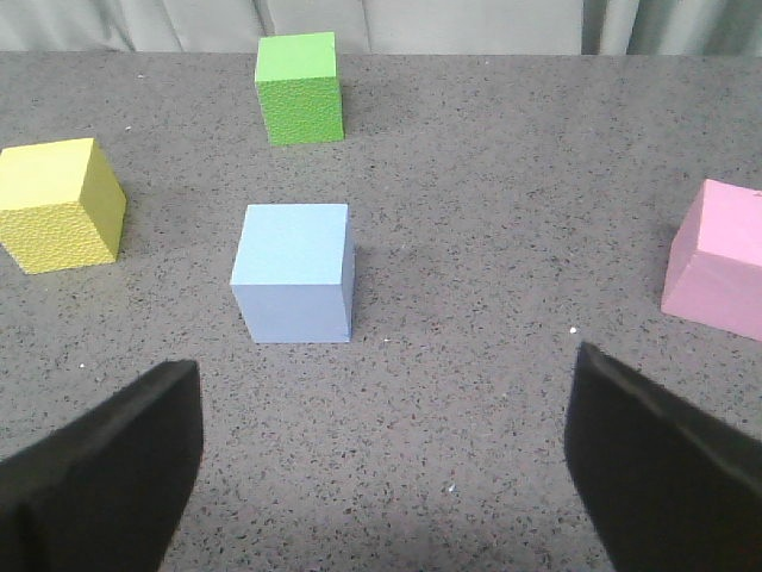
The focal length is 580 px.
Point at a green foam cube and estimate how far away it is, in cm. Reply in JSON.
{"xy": [298, 72], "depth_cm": 43.9}
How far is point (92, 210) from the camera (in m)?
0.38
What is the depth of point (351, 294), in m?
0.37
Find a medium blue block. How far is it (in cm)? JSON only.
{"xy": [292, 283], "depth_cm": 31.1}
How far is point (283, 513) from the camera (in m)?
0.29
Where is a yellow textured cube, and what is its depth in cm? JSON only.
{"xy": [62, 197], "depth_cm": 36.2}
